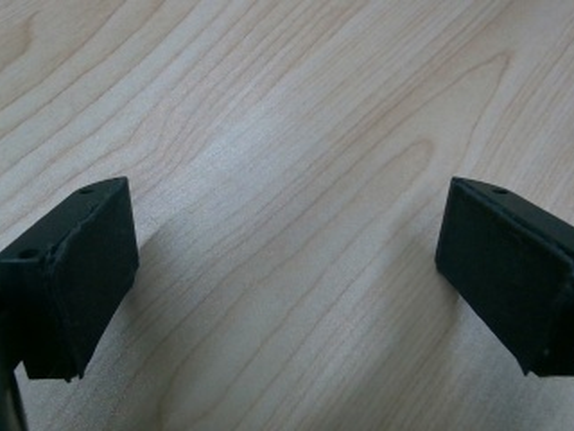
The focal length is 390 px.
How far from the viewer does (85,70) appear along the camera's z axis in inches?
4.94

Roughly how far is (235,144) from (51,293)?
0.073m

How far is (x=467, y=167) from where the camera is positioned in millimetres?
121

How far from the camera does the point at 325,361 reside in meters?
0.097

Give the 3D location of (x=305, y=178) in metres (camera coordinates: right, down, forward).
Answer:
(0.005, -0.011, 0.116)

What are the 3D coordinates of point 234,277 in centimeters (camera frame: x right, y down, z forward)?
(-1.4, 1.7, 10.4)

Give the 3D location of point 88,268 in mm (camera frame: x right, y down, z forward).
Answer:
(-36, 10, 68)

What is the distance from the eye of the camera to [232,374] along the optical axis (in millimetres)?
95

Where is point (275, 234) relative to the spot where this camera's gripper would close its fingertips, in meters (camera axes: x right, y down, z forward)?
(-0.002, 0.010, 0.001)

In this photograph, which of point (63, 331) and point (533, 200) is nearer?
point (63, 331)

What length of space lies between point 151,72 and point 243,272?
7.4cm

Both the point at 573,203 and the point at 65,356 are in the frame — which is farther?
the point at 573,203

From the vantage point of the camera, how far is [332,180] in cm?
11.6

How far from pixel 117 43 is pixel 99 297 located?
9.7 centimetres

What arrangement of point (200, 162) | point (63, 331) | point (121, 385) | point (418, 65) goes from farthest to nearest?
point (418, 65)
point (200, 162)
point (121, 385)
point (63, 331)

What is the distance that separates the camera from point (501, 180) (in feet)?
0.395

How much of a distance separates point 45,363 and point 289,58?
113 millimetres

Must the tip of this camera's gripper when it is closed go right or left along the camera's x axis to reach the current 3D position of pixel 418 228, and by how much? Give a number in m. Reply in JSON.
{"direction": "right", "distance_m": 0.039}

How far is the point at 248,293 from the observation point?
102mm

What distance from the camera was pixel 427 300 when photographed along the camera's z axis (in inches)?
4.14

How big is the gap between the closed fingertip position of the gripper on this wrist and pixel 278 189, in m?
0.007

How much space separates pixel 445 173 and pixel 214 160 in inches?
2.75

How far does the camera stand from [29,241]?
60mm

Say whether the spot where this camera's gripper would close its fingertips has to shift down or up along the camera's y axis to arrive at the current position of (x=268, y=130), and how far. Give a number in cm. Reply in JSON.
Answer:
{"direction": "up", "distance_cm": 2.2}

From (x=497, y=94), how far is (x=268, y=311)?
10.4cm

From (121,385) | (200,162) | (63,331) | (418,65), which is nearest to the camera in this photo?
(63,331)
